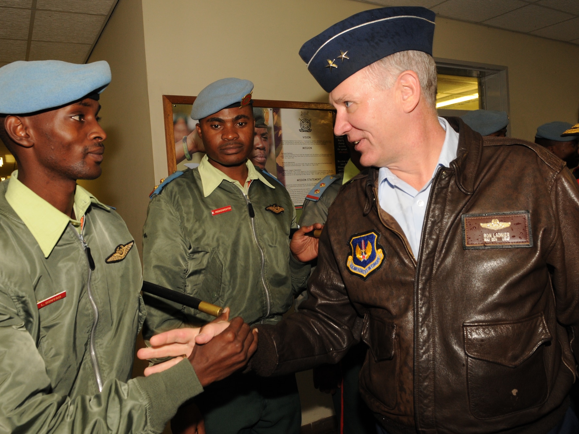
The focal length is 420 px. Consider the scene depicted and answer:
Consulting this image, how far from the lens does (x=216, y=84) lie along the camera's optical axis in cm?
206

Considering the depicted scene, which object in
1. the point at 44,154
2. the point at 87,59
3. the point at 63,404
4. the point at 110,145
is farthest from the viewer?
the point at 87,59

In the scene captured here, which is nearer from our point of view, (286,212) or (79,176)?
(79,176)

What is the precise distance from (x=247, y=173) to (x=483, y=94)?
3707mm

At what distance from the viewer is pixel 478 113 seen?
131 inches

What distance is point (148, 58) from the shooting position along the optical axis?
264cm

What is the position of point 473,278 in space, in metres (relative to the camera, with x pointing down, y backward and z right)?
(0.16, -1.11, 0.48)

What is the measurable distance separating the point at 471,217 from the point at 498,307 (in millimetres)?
240

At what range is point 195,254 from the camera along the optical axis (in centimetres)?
189

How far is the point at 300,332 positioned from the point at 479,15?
13.2ft

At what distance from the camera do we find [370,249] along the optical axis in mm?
1271

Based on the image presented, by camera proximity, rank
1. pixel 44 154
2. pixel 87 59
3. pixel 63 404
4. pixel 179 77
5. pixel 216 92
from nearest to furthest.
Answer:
pixel 63 404 → pixel 44 154 → pixel 216 92 → pixel 179 77 → pixel 87 59

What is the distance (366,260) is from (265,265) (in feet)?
2.56

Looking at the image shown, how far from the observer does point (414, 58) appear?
4.21 feet

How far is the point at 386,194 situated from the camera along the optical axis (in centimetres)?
137

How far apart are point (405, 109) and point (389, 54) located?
0.56 feet

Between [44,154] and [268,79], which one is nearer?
[44,154]

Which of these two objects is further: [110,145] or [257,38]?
[110,145]

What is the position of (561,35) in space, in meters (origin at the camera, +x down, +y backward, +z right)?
(-2.11, -4.95, 3.15)

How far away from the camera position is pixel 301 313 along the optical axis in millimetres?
1505

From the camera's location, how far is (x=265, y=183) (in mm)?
2169

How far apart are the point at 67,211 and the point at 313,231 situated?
988 millimetres

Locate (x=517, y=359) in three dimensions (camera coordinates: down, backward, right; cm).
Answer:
(36, -108, 58)
